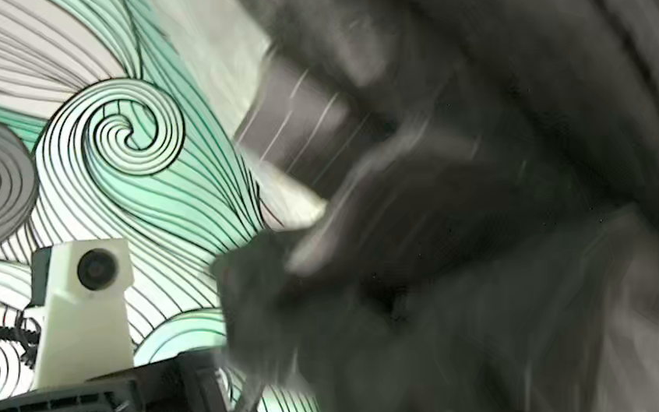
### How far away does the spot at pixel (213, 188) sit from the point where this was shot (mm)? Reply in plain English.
Approximately 724 mm.

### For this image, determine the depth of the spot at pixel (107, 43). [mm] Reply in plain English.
Roughly 689 mm.

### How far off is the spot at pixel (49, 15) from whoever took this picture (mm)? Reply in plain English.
673 mm, roughly.

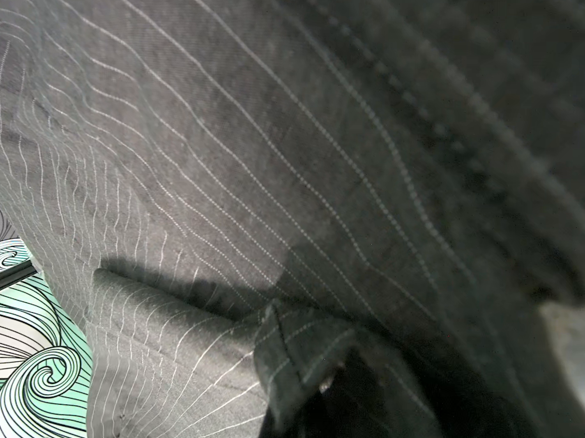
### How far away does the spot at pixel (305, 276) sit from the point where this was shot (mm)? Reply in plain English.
Approximately 83 mm.

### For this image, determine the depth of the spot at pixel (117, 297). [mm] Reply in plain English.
Roughly 165 mm.

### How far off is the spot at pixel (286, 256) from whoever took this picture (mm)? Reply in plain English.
84 mm, roughly.

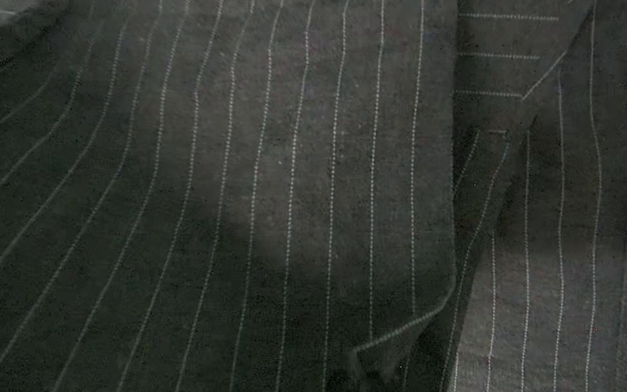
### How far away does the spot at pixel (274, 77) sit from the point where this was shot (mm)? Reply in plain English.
Approximately 155 mm.

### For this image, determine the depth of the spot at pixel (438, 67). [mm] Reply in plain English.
Roughly 144 mm.

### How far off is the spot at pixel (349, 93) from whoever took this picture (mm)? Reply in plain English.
148 mm, roughly.

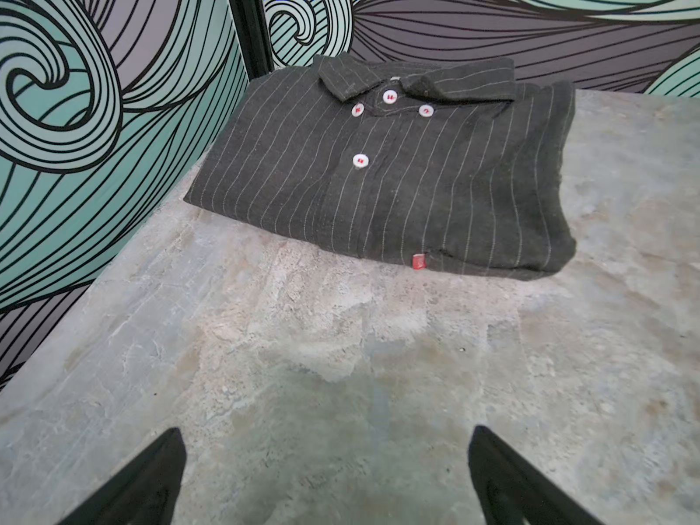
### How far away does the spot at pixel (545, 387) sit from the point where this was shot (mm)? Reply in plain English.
Approximately 162 mm.

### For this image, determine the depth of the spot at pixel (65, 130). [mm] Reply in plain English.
Roughly 213 mm.

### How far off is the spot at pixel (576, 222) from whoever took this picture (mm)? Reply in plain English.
229 mm, roughly.

